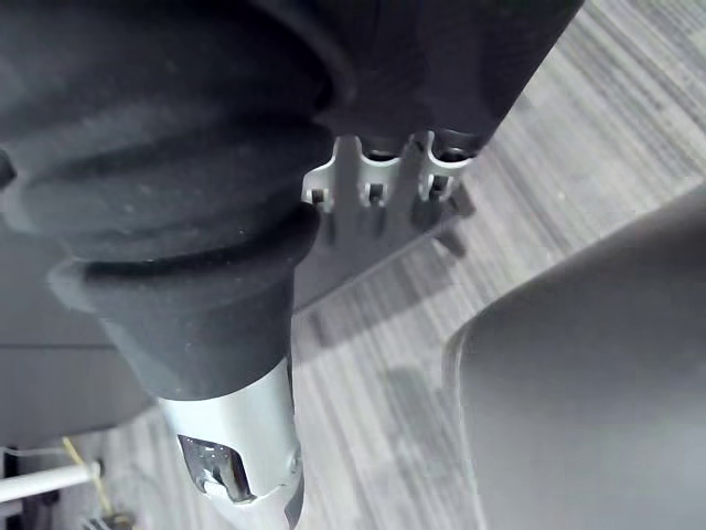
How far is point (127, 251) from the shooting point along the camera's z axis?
56 millimetres

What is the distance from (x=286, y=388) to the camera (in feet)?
0.294

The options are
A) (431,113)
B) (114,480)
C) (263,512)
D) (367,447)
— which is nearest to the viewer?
(431,113)

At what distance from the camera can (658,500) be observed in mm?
121

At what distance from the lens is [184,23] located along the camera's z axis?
0.037 m

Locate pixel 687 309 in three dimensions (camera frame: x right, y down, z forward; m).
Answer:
(0.128, 0.011, 0.125)

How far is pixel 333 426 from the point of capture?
715mm

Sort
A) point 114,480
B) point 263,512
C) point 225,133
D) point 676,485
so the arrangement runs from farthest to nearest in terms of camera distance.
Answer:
point 114,480 → point 676,485 → point 263,512 → point 225,133

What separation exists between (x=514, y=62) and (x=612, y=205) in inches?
24.58

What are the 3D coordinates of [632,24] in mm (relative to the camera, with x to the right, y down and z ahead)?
(496, -440, 565)

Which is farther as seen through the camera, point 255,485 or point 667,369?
point 667,369

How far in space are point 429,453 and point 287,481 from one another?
1.972 ft

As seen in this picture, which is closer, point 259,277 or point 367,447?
point 259,277

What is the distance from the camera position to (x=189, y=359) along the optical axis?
2.68 inches

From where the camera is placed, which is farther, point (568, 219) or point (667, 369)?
point (568, 219)

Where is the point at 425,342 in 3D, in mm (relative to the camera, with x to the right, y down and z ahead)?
(155, 120, 648)

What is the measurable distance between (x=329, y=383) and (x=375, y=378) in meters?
0.113

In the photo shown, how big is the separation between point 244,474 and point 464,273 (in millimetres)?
607

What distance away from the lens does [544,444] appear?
5.67 inches

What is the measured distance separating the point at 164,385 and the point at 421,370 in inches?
24.29

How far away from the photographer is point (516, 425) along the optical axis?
15.0 cm

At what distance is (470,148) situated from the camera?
0.097m
